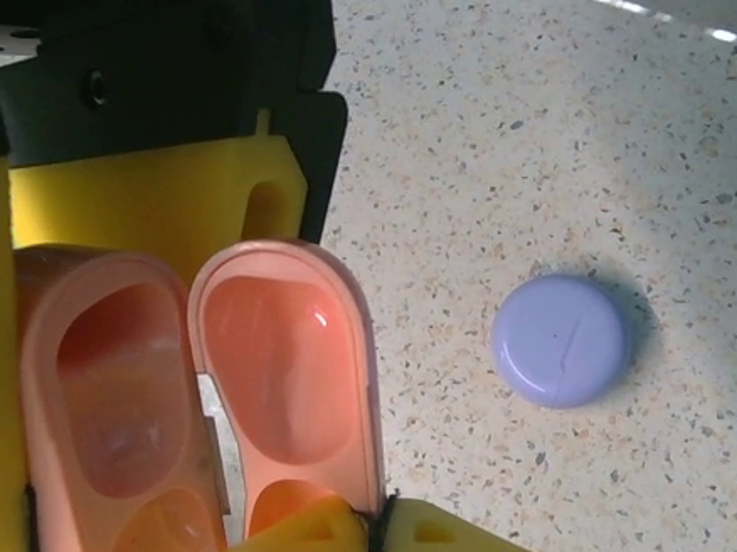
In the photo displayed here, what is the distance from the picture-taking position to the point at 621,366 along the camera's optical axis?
0.745 ft

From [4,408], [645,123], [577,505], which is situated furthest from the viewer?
[645,123]

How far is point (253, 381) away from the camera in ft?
0.28

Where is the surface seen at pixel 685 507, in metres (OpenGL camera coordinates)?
(0.109, -0.080, -0.223)

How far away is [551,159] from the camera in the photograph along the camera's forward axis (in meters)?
0.27

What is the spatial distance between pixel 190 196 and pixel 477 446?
190 millimetres

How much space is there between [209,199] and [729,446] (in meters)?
0.21

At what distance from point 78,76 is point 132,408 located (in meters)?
0.05

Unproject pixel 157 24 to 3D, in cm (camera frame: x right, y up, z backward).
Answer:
(-2.8, 3.3, -8.8)

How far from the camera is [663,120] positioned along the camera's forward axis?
0.849 feet

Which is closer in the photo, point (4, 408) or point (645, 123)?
point (4, 408)

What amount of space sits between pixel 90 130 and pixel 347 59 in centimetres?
23.8

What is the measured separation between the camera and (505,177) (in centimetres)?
27.5

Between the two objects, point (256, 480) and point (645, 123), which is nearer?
point (256, 480)

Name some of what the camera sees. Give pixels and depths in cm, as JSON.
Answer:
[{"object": "shut lavender case", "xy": [559, 339], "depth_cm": 23.2}, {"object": "lid", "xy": [283, 369], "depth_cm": 8.3}]

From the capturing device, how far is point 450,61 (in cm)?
29.8

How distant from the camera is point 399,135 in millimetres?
297

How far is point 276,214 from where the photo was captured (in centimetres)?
10.2
